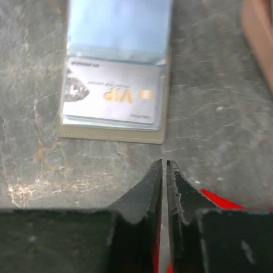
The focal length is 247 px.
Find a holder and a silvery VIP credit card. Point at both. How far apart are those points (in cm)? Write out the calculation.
Holder: at (114, 133), depth ~ 24.4 cm
Silvery VIP credit card: at (111, 96), depth ~ 23.3 cm
Offset in the image plane ~ 3.5 cm
Depth offset = 24.4 - 23.3 = 1.1 cm
Straight-line distance = sqrt(offset in the image plane**2 + depth offset**2) = sqrt(3.5**2 + 1.1**2) = 3.7 cm
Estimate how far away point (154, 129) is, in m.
0.245
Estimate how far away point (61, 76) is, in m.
0.240
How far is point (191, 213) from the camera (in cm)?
7.2
